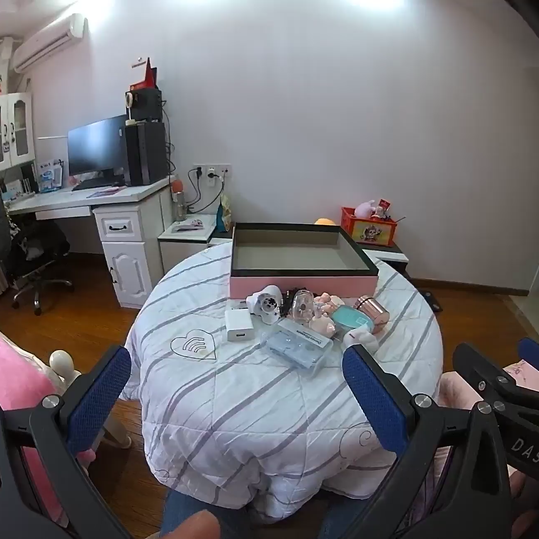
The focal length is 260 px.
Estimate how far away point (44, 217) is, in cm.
128.0
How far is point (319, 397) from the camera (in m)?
0.273
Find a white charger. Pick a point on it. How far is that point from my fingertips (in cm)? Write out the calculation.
Where the fingertips would meet: at (234, 339), depth ≈ 13.1 cm
White charger: at (236, 319), depth ≈ 38.3 cm
Forward = object depth - fingertip depth = 38.3 - 13.1 = 25.2 cm
Right of the fingertips ≈ 0.4 cm
Down from the fingertips ≈ 3.5 cm
Total distance = √(forward² + right² + down²) = √(25.2² + 0.4² + 3.5²) = 25.4 cm
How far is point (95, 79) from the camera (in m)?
1.274
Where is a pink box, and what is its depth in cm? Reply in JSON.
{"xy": [319, 259], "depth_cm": 58.2}
